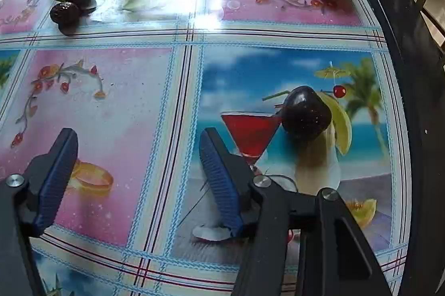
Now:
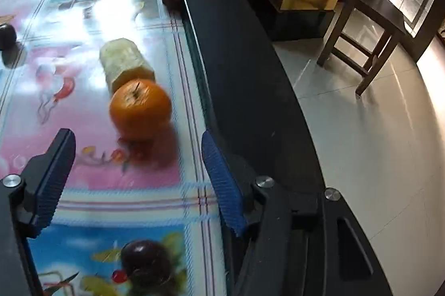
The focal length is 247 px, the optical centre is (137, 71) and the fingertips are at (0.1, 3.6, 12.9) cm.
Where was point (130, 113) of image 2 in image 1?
out of view
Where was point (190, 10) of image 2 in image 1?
out of view
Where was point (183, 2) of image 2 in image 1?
out of view
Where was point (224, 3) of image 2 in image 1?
out of view
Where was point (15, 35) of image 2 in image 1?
out of view
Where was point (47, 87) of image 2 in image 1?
out of view
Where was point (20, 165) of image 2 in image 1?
[235, 7]
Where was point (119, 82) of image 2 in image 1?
out of view
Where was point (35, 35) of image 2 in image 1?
out of view
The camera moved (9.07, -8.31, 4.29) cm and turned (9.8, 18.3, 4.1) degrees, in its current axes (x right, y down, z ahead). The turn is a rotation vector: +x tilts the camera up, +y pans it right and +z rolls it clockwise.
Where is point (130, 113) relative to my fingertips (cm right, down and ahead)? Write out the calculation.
Match in image 1: out of view, so can't triangulate
Depth by eye ≈ 13.4 cm
Right of the camera = (x - centre x) × depth / focal length = (130 - 137) × 13.4 / 247 = -0.4 cm
Down from the camera = (y - centre y) × depth / focal length = (113 - 71) × 13.4 / 247 = 2.3 cm
Offset = (right, down, depth) - fingertips = (-0.4, 2.3, 13.4) - (0.1, 3.6, 12.9) = (-0.5, -1.3, 0.5) cm
Between the fingers? maybe
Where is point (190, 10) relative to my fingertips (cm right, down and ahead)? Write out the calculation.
Match in image 1: out of view, so can't triangulate
Depth by eye ≈ 21.7 cm
Right of the camera ≈ 4.9 cm
Down from the camera ≈ -5.6 cm
Offset = (right, down, depth) - fingertips = (4.9, -5.6, 21.7) - (0.1, 3.6, 12.9) = (4.8, -9.2, 8.8) cm
Between the fingers? no
